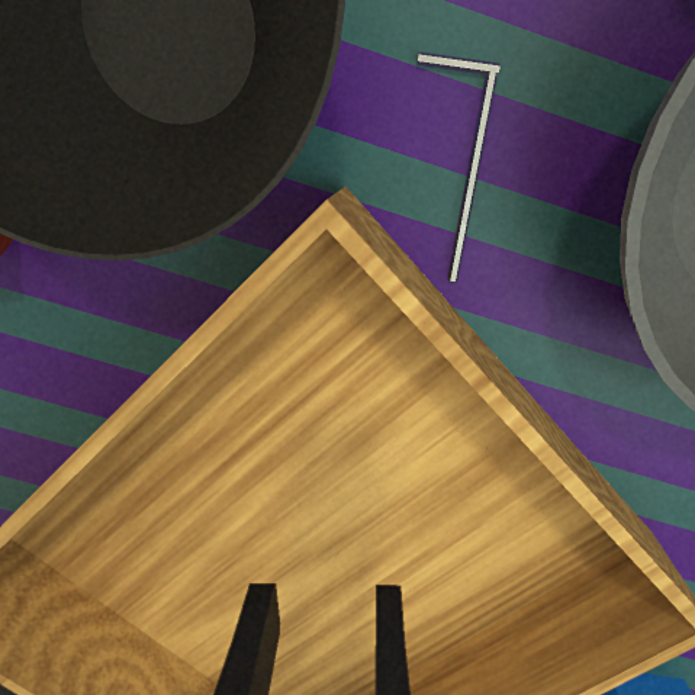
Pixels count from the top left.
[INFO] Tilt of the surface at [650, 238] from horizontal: 46°
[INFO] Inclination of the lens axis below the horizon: 69°
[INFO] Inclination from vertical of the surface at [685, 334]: 37°
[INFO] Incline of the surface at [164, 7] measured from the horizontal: 0°
